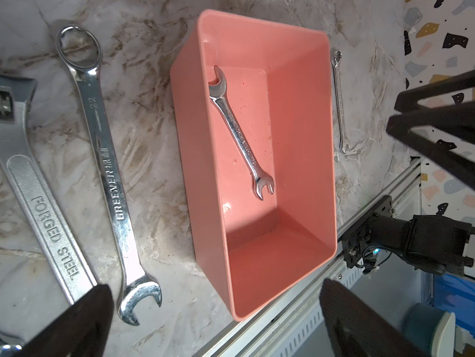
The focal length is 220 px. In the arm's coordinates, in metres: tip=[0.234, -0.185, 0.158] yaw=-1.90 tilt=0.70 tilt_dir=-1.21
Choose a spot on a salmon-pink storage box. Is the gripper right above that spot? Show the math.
Salmon-pink storage box: at (263, 243)
Where the gripper would land: (137, 217)
Gap right in the image ≈ 0.158 m
Gap up in the image ≈ -0.053 m
Image right, in the arm's axes = (cos(yaw), sin(yaw)) = (cos(-1.90), sin(-1.90)) = (-0.323, -0.946)
Image up, in the arm's axes = (-sin(yaw), cos(yaw)) = (0.946, -0.323)
Move = gap right * image right + gap up * image up = 0.158 * (-0.323, -0.946) + (-0.053) * (0.946, -0.323) = (-0.101, -0.132) m
Goal = tip + move = (0.234, -0.185) + (-0.101, -0.132) = (0.133, -0.317) m
Length of the move = sqrt((-0.101)^2 + (-0.132)^2) = 0.166 m
Lined up (within 0.02 m)? 0.166 >= 0.02, so no
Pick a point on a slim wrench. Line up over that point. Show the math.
Slim wrench: at (336, 54)
Where the gripper would land: (137, 217)
Gap right in the image ≈ 0.335 m
Gap up in the image ≈ 0.220 m
Image right, in the arm's axes = (cos(yaw), sin(yaw)) = (cos(-1.90), sin(-1.90)) = (-0.323, -0.946)
Image up, in the arm's axes = (-sin(yaw), cos(yaw)) = (0.946, -0.323)
Move = gap right * image right + gap up * image up = 0.335 * (-0.323, -0.946) + 0.220 * (0.946, -0.323) = (0.100, -0.388) m
Goal = tip + move = (0.234, -0.185) + (0.100, -0.388) = (0.334, -0.573) m
Length of the move = sqrt(0.100^2 + (-0.388)^2) = 0.401 m
Lined up before moving (within 0.02 m)? 0.401 >= 0.02, so no
